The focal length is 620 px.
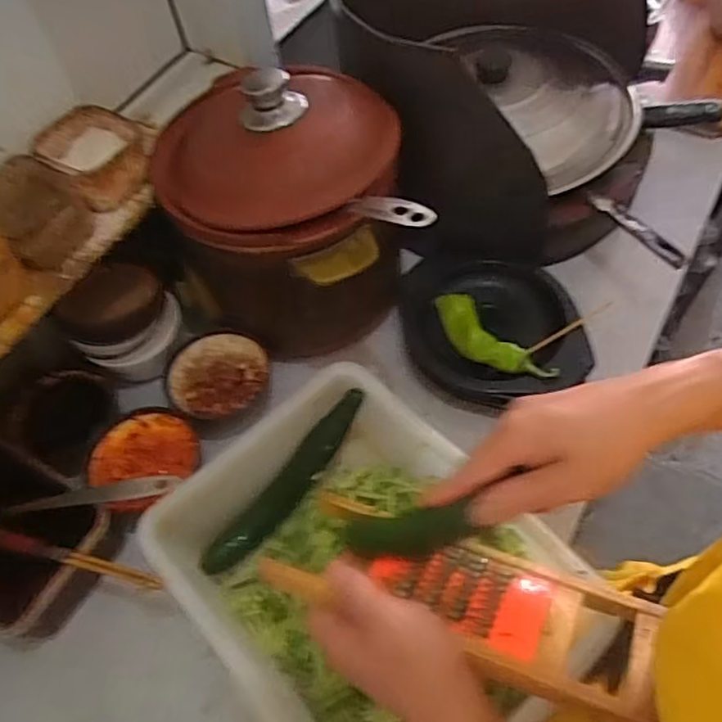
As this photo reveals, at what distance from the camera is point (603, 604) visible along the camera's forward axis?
0.436m

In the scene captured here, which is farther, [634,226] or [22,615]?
[634,226]

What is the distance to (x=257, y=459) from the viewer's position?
57.3 centimetres

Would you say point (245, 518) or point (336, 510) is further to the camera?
point (245, 518)

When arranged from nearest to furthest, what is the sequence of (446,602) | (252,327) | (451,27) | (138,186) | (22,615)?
(446,602), (22,615), (138,186), (252,327), (451,27)

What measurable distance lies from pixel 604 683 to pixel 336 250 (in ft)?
1.337

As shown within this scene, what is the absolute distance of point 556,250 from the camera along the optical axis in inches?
29.18

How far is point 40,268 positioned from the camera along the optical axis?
521 mm

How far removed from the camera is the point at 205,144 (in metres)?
0.537

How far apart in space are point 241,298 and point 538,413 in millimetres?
344

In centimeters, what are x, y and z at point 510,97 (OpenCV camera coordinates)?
(17.7, -31.3, 73.7)

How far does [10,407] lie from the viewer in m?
0.622

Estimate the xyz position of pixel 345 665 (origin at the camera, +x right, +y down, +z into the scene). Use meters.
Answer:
(-0.010, 0.194, 0.396)

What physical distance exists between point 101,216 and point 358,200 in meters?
0.231

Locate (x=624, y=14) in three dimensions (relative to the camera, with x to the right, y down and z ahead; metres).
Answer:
(0.357, -0.468, 0.840)

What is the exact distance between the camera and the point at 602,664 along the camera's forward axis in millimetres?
449

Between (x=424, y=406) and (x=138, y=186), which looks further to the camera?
(x=424, y=406)

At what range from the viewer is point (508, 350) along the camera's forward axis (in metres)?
0.657

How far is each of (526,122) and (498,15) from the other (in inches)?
9.91

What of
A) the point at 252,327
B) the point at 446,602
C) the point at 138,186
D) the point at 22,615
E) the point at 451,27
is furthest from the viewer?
the point at 451,27

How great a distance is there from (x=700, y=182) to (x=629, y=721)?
723mm

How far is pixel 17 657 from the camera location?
1.817 ft

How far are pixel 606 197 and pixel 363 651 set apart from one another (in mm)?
569
